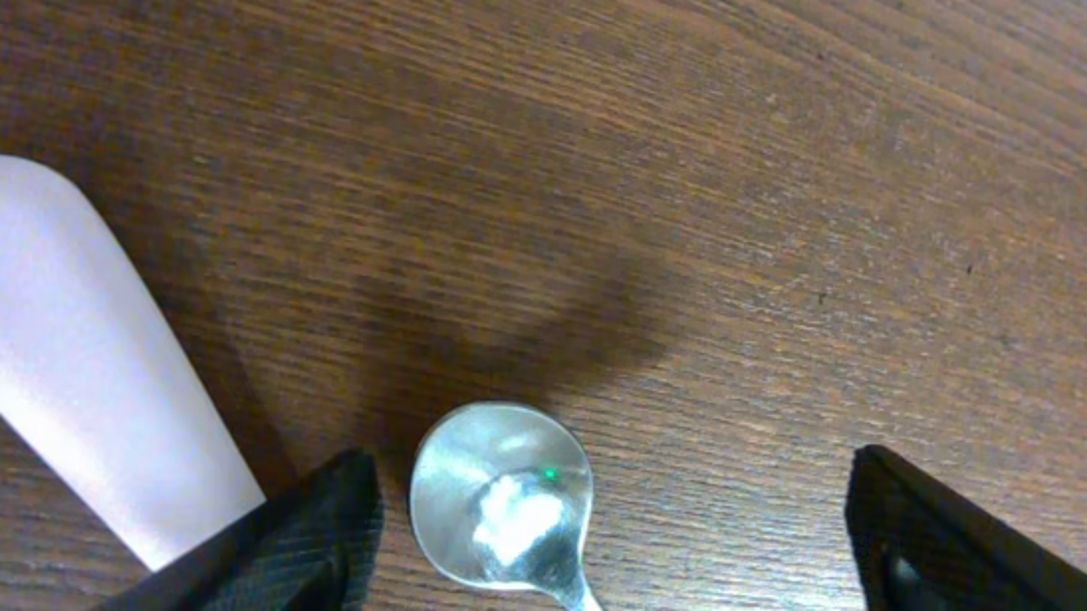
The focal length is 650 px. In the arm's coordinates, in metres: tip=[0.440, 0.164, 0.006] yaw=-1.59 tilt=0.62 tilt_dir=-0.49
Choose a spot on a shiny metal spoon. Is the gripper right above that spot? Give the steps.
Shiny metal spoon: pixel (500, 485)
Where the gripper would land: (598, 472)
Error right in the image ≈ -0.016 m
Error up in the image ≈ 0.000 m
Image right, in the arm's axes = (cos(yaw), sin(yaw)) = (cos(-1.59), sin(-1.59)) = (-0.019, -1.000)
Image up, in the arm's axes = (-sin(yaw), cos(yaw)) = (1.000, -0.019)
Move = error right * image right + error up * image up = -0.016 * (-0.019, -1.000) + 0.000 * (1.000, -0.019) = (0.000, 0.016) m
Goal = tip + move = (0.440, 0.164) + (0.000, 0.016) = (0.440, 0.180) m
Distance to move = sqrt(0.000^2 + 0.016^2) = 0.016 m
Lined up (within 0.02 m)? 0.016 < 0.02, so yes
